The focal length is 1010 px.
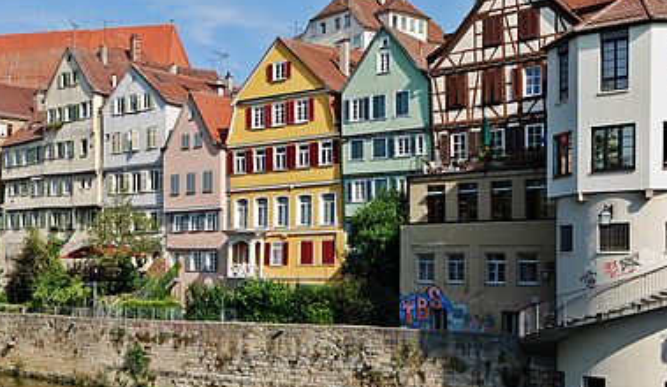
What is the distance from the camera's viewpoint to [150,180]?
51.4 meters

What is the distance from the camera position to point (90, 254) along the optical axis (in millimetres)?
47296

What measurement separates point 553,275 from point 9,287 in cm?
3076

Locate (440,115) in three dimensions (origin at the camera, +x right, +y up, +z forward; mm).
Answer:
(4112, 3071, 40270)

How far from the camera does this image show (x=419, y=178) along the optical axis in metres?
37.2

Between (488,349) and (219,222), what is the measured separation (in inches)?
770

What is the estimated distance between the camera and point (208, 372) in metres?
37.7

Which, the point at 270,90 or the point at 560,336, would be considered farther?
the point at 270,90

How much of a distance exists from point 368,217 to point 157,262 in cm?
1409

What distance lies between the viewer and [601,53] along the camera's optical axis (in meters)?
28.4

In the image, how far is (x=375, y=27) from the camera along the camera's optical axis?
209 feet

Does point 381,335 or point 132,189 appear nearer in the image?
point 381,335

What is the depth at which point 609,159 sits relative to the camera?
2813 cm

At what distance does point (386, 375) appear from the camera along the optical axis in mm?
33322

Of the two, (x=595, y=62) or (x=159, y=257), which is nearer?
(x=595, y=62)

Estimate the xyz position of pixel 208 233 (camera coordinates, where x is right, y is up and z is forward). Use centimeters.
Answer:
(-595, -189, 4785)

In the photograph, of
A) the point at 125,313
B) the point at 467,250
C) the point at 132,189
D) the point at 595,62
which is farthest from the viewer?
the point at 132,189

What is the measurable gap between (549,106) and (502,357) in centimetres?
756

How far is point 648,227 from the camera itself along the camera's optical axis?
1088 inches

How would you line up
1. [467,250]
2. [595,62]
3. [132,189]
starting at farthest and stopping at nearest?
[132,189]
[467,250]
[595,62]

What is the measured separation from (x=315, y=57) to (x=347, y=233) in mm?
8827

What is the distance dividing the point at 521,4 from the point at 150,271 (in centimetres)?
2222

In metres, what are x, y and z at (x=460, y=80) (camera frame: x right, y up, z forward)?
(4.79, 4.38, 39.72)
